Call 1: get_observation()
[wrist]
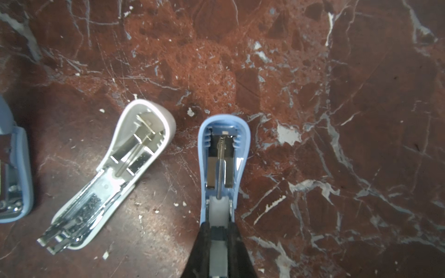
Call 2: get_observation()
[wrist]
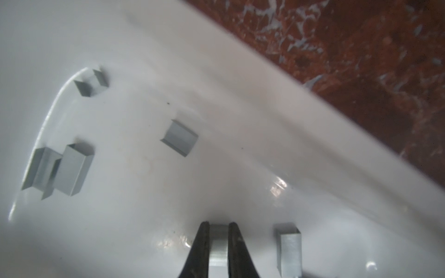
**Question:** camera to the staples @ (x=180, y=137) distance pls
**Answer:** Approximately 9 cm.

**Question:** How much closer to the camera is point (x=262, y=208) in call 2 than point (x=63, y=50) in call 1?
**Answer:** 2 cm.

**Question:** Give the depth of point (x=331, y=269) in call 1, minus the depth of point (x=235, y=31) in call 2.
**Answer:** 4 cm.

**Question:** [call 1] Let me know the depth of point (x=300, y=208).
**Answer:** Approximately 12 cm.

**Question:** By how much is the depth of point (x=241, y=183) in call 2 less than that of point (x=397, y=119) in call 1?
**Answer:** 4 cm.

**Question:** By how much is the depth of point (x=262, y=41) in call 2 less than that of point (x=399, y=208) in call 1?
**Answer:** 4 cm.

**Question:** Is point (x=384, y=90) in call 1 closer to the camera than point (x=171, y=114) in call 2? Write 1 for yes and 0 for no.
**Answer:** 0

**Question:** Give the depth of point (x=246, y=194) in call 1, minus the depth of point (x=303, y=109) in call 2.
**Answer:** 3 cm.

